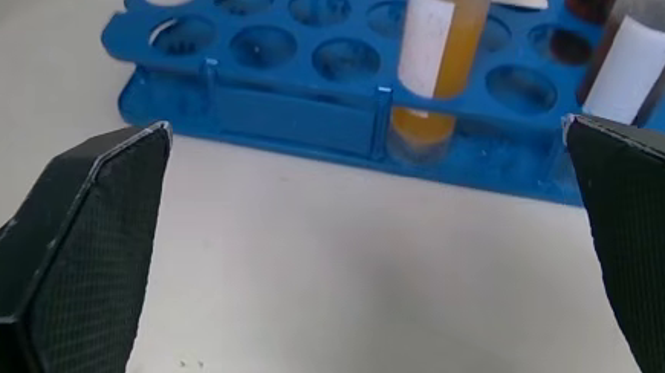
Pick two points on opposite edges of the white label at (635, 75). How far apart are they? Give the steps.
Actual size ≈ 1.7 cm
Endpoints: (605, 61), (653, 83)
Size in pixels = √((653 - 605)² + (83 - 61)²) = 53 px
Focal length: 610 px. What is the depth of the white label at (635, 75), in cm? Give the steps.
Distance from the camera = focal length × actual size / size in pixels = 610 × 1.7 / 53 = 19.6 cm
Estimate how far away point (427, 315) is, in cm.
21.3
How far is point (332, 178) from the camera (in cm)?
25.8
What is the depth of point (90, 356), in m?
0.067
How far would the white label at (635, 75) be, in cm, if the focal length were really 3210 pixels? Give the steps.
Distance from the camera = focal length × actual size / size in pixels = 3210 × 1.7 / 53 = 103.0 cm
